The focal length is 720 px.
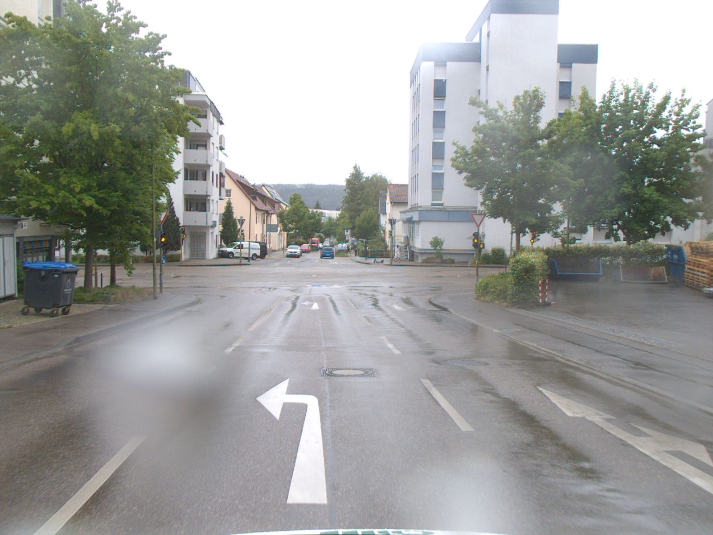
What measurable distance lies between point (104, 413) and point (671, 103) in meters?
36.6

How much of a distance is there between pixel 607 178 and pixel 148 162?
23.5m

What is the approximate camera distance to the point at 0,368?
33.5 feet

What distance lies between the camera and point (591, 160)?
125 ft

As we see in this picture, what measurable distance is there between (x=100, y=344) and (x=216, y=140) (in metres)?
63.3

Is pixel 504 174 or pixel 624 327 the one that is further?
pixel 504 174

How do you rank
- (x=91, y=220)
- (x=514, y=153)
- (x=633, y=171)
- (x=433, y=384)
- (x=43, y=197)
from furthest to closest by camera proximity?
(x=633, y=171) → (x=514, y=153) → (x=91, y=220) → (x=43, y=197) → (x=433, y=384)

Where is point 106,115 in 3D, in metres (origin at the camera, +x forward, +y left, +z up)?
(23.59, 8.27, 4.79)

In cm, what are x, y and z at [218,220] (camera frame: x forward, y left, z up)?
(7797, 1501, 492)

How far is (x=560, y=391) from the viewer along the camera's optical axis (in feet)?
29.9

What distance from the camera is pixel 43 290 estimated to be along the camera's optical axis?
18.0 m

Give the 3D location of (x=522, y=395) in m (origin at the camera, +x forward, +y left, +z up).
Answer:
(8.59, -1.97, -1.45)

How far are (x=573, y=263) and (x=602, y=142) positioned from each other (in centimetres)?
710

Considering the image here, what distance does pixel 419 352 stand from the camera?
12633 millimetres

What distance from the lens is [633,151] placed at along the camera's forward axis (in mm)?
36977

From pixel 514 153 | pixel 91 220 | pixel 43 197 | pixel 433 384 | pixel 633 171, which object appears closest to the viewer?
pixel 433 384

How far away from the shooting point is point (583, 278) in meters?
31.2

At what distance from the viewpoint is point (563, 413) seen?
7.66m

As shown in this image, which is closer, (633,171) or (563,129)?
(563,129)

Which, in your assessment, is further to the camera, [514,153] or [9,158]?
[514,153]

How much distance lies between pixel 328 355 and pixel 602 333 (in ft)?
21.9

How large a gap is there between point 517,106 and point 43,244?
22.3 m

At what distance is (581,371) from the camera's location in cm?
1122
